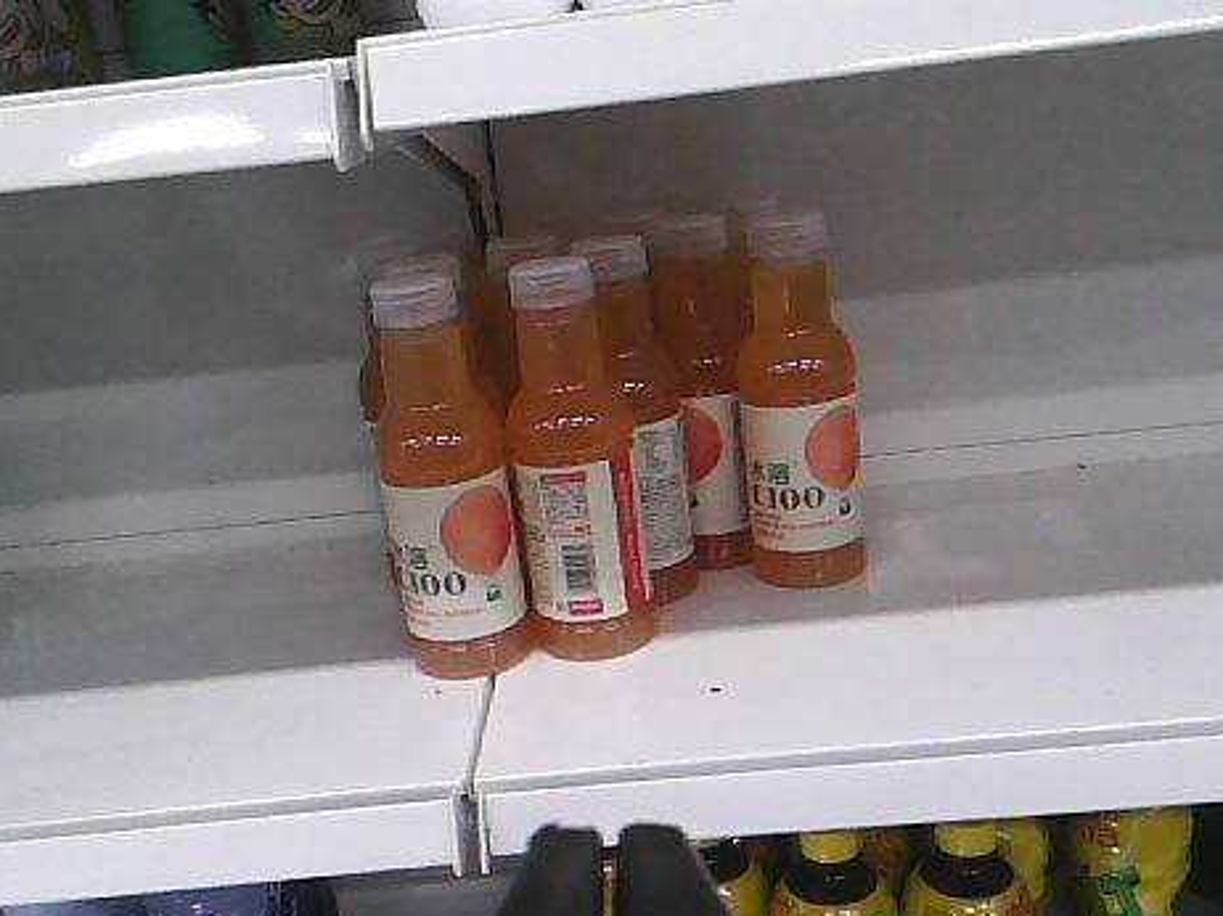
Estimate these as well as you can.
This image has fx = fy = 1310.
Prompt: Is the juice bottle too wide to fit between gripper fingers that open to 3 cm?
Options: No | Yes
Response: Yes

Prompt: Would the juice bottle have to shift to the right or to the left to be centred horizontally in the shot?
Options: right | left
Response: left

